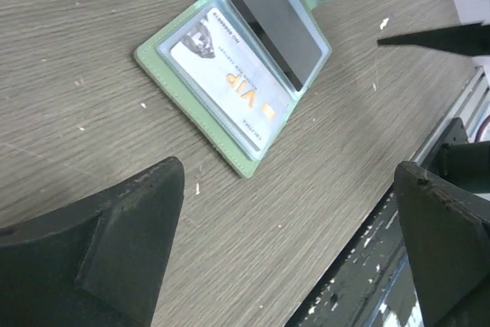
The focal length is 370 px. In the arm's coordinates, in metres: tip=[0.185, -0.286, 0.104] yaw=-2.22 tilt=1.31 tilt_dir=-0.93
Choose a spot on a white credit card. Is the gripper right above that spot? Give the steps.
White credit card: pixel (218, 59)
Spot straight below the gripper: (174, 190)
Error right in the image ≈ 0.013 m
Error up in the image ≈ 0.082 m
Image right, in the arm's axes = (cos(yaw), sin(yaw)) = (cos(-2.22), sin(-2.22)) = (-0.605, -0.797)
Image up, in the arm's axes = (-sin(yaw), cos(yaw)) = (0.797, -0.605)
Move = error right × image right + error up × image up = 0.013 × (-0.605, -0.797) + 0.082 × (0.797, -0.605) = (0.057, -0.060) m
Goal = tip + move = (0.185, -0.286) + (0.057, -0.060) = (0.242, -0.346) m
Distance to move = √(0.057² + (-0.060)²) = 0.083 m
Lined up (within 0.02 m)? 0.083 ≥ 0.02, so no
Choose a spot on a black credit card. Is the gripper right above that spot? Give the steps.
Black credit card: pixel (260, 1)
Spot straight below the gripper: (174, 190)
Error right in the image ≈ 0.043 m
Error up in the image ≈ 0.140 m
Image right, in the arm's axes = (cos(yaw), sin(yaw)) = (cos(-2.22), sin(-2.22)) = (-0.605, -0.797)
Image up, in the arm's axes = (-sin(yaw), cos(yaw)) = (0.797, -0.605)
Move = error right × image right + error up × image up = 0.043 × (-0.605, -0.797) + 0.140 × (0.797, -0.605) = (0.086, -0.119) m
Goal = tip + move = (0.185, -0.286) + (0.086, -0.119) = (0.271, -0.405) m
Distance to move = √(0.086² + (-0.119)²) = 0.147 m
Lined up (within 0.02 m)? 0.147 ≥ 0.02, so no
